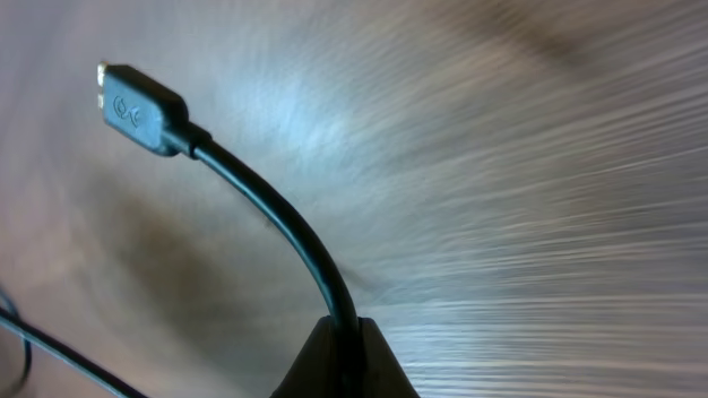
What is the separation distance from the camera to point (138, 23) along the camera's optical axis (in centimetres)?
20.9

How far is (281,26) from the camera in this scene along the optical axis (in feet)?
0.541

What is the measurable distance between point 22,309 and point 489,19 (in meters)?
0.700

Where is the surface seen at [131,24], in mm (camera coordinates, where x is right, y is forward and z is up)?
(-130, 212, 103)

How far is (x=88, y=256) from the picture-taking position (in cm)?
34.9

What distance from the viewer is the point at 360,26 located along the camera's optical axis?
5.80 inches

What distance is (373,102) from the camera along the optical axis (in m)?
0.155

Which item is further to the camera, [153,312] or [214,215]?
[153,312]

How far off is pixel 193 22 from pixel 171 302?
21.9 centimetres

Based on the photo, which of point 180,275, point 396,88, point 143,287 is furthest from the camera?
point 143,287

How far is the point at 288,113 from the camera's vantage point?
179 mm

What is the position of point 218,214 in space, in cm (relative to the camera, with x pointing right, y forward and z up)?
(-8.5, 23.0, -1.0)

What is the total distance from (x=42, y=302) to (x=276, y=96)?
0.504m

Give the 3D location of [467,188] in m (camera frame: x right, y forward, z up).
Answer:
(0.046, 0.148, 0.004)

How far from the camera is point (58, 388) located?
1.860ft

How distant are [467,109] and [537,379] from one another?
121mm

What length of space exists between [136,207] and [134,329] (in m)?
0.152

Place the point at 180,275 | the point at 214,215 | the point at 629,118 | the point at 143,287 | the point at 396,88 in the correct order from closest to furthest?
1. the point at 629,118
2. the point at 396,88
3. the point at 214,215
4. the point at 180,275
5. the point at 143,287

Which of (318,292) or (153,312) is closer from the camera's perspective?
(318,292)

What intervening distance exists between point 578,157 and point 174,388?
393 mm

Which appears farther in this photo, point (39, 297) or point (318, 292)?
point (39, 297)

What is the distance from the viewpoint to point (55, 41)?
0.256 meters

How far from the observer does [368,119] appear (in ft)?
0.522
